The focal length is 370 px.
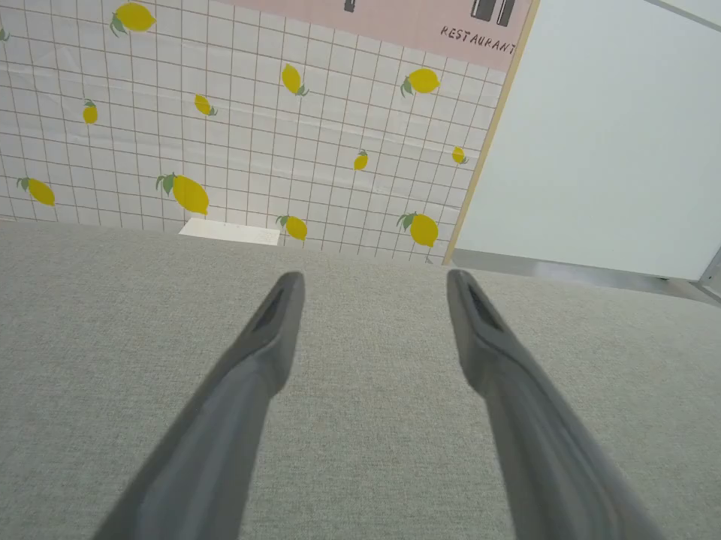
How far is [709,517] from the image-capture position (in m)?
0.230

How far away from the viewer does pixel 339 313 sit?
340 mm

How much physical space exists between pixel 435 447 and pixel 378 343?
98 mm

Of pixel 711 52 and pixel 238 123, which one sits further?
pixel 711 52

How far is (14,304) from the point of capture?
277mm

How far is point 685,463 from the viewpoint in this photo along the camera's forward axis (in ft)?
0.866

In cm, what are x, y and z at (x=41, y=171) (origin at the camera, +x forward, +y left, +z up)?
(81.4, 73.2, 22.7)

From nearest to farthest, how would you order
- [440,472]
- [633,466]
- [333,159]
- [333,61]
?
[440,472] → [633,466] → [333,61] → [333,159]

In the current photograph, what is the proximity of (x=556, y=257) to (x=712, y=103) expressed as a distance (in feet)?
2.035

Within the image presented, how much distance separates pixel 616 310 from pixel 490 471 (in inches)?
13.49

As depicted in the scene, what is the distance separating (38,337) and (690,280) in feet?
6.099

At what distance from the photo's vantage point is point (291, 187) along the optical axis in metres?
0.890

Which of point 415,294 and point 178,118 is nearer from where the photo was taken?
point 415,294

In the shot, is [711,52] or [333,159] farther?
[711,52]

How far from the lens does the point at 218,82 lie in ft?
2.475

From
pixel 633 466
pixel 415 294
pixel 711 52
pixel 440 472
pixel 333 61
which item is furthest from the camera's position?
pixel 711 52

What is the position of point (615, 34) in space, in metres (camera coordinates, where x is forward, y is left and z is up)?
(0.903, -0.654, 0.605)

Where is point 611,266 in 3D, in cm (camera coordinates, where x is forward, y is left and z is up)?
(130.4, -89.3, 1.3)

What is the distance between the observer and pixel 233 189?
0.879 meters

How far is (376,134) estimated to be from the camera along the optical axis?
2.762ft

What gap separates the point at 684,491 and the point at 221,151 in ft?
2.952

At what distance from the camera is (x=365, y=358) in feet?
0.960

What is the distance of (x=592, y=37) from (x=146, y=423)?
120.6 cm
